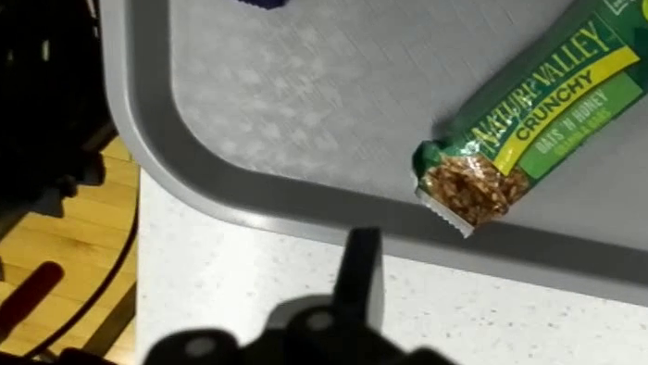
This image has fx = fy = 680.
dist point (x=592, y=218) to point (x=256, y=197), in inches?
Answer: 5.9 in.
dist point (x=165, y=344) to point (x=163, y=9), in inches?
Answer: 7.7 in.
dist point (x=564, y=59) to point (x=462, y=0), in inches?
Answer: 1.9 in.
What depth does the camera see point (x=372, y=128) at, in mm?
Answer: 288 mm.
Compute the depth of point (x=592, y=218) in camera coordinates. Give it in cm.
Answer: 28.6 cm.
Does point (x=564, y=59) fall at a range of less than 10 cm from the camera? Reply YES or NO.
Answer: NO.
